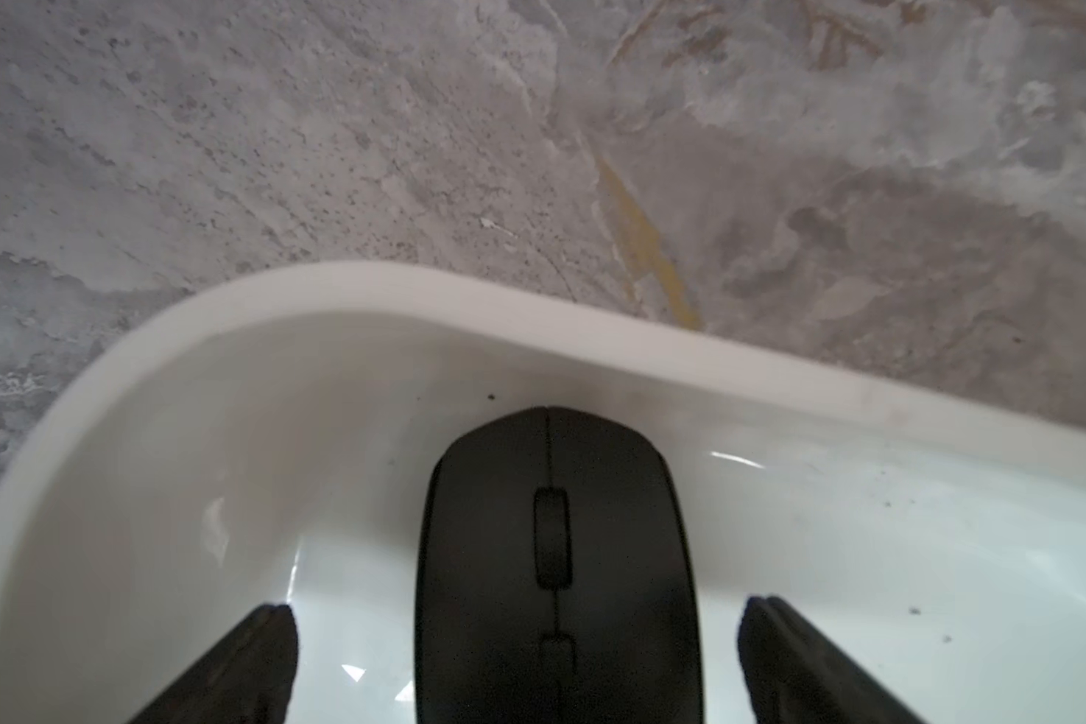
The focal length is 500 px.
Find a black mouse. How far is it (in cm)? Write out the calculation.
Location: (557, 656)
Edge pixels: (417, 588), (693, 588)
Size in pixels = 693 - 417 = 276 px
Actual size ~ 4.9 cm
Depth = focal length * actual size / size in pixels = 500 * 4.9 / 276 = 8.9 cm
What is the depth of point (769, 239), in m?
0.12
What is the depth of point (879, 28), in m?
0.12
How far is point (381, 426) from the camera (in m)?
0.12
